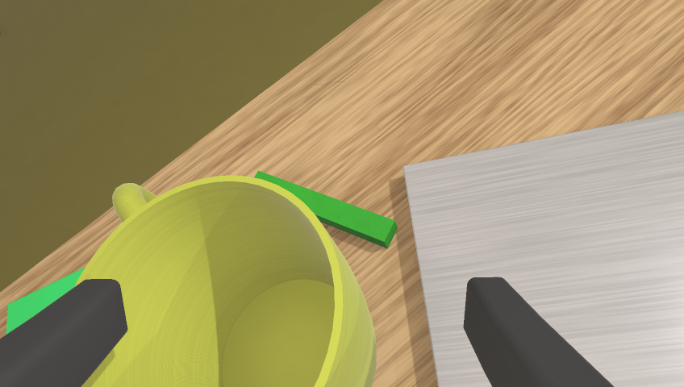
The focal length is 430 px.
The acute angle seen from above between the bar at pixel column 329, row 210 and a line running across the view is 28°.
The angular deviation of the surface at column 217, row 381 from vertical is 11°.
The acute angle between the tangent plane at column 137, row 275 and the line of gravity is 2°.
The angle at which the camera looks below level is 58°.
